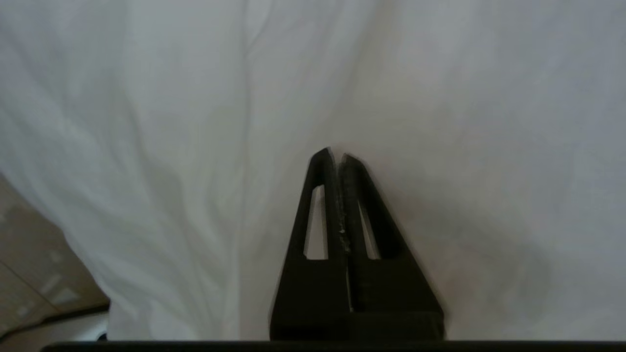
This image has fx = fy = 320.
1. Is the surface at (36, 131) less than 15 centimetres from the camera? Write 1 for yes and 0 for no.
0
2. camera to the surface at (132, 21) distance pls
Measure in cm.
19.9 centimetres
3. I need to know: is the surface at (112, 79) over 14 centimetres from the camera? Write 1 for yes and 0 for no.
1
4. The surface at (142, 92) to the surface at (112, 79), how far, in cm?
2.2 centimetres
